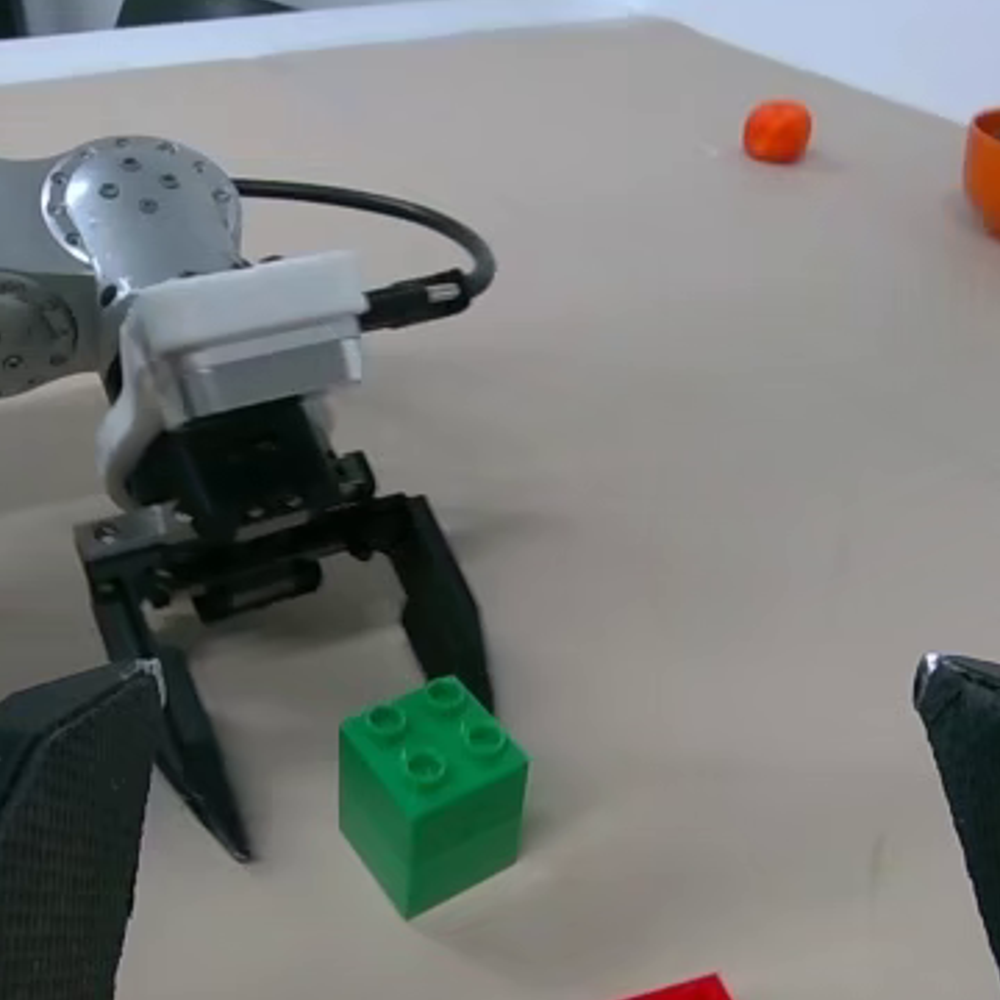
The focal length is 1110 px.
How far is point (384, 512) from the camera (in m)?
0.294
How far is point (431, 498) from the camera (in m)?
0.358
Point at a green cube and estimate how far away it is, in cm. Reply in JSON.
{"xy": [434, 776], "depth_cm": 22.6}
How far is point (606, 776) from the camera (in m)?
0.269
